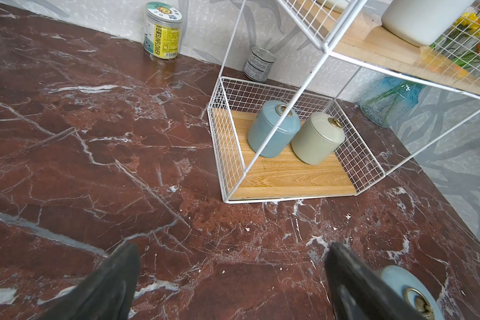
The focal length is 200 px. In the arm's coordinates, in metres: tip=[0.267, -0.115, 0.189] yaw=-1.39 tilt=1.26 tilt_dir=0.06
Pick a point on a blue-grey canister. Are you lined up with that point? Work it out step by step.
Blue-grey canister: pixel (273, 108)
Going straight down, the gripper lands at: (171, 306)
Error right in the image ≈ 0.105 m
Error up in the image ≈ 0.247 m
Image right, in the arm's axes = (cos(yaw), sin(yaw)) = (cos(-1.39), sin(-1.39)) = (0.180, -0.984)
Image up, in the arm's axes = (-sin(yaw), cos(yaw)) = (0.984, 0.180)
Move = error right × image right + error up × image up = 0.105 × (0.180, -0.984) + 0.247 × (0.984, 0.180) = (0.262, -0.059) m
Target = tip + move = (0.267, -0.115) + (0.262, -0.059) = (0.529, -0.174) m
Length of the move = √(0.262² + (-0.059)²) = 0.269 m
Lined up (within 0.02 m)? 0.269 ≥ 0.02, so no
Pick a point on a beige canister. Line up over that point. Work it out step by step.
Beige canister: pixel (319, 138)
Going straight down, the gripper lands at: (171, 306)
Error right in the image ≈ 0.208 m
Error up in the image ≈ 0.230 m
Image right, in the arm's axes = (cos(yaw), sin(yaw)) = (cos(-1.39), sin(-1.39)) = (0.180, -0.984)
Image up, in the arm's axes = (-sin(yaw), cos(yaw)) = (0.984, 0.180)
Move = error right × image right + error up × image up = 0.208 × (0.180, -0.984) + 0.230 × (0.984, 0.180) = (0.264, -0.163) m
Target = tip + move = (0.267, -0.115) + (0.264, -0.163) = (0.531, -0.278) m
Length of the move = √(0.264² + (-0.163)²) = 0.310 m
Already lined up (within 0.02 m)? 0.310 ≥ 0.02, so no
